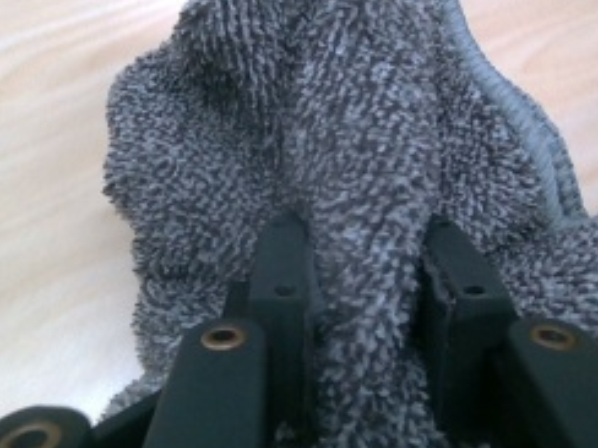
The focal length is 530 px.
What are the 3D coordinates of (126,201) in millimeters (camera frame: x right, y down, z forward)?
(-34, -4, 104)

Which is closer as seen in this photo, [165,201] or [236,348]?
[236,348]

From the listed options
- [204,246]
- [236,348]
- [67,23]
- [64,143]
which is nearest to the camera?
[236,348]

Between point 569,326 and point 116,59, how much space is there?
0.582 feet

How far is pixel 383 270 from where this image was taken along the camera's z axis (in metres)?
0.08

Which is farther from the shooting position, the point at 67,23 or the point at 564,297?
the point at 67,23

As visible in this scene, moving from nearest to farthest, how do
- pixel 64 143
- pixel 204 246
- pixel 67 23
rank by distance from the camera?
pixel 204 246
pixel 64 143
pixel 67 23

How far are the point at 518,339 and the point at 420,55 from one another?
49 mm

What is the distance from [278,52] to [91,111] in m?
0.11

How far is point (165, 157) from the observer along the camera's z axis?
103 millimetres

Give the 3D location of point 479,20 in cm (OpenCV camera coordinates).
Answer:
(7.4, -8.3, 21.6)

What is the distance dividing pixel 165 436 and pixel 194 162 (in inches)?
2.41

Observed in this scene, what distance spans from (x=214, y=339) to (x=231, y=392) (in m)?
0.01

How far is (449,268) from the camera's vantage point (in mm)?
76

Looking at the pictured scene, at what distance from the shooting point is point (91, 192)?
0.17 meters

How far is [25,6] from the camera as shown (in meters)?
0.20

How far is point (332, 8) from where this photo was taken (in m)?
0.09

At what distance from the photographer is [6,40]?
7.64 inches

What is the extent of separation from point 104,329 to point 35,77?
0.318 feet

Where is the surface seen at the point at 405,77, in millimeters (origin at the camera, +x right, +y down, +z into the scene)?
(17, -24, 86)

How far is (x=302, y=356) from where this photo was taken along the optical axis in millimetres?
73

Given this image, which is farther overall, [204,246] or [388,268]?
[204,246]

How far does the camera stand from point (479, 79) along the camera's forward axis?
3.83 inches
